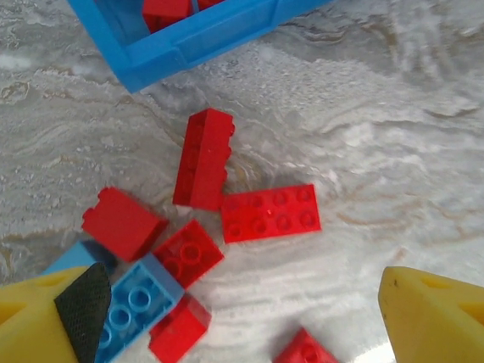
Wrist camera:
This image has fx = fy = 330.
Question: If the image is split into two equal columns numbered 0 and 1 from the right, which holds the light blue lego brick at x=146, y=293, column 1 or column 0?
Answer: column 1

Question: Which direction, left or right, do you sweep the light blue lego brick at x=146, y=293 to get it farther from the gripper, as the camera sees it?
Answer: left

